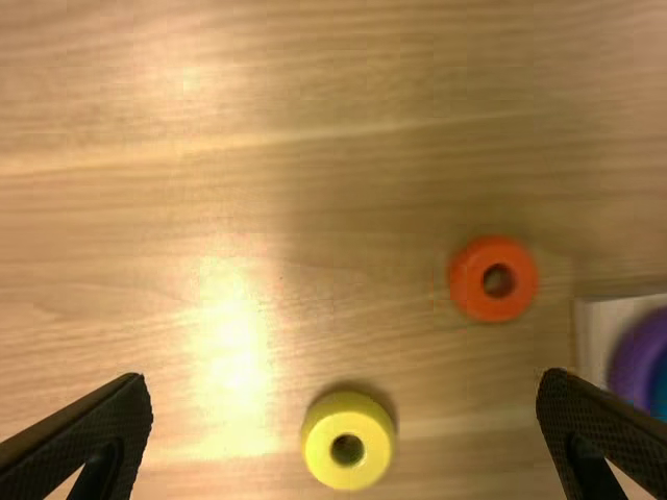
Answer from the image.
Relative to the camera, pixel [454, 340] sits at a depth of 21.8 centimetres.
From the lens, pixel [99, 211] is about 20.7 centimetres away.
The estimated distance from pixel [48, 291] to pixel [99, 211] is 5.1 centimetres.
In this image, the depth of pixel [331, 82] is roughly 20.2 centimetres.
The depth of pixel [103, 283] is 21.1 centimetres.
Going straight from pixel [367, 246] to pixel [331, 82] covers 8.4 centimetres.
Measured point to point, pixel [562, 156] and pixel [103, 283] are 24.7 centimetres apart.
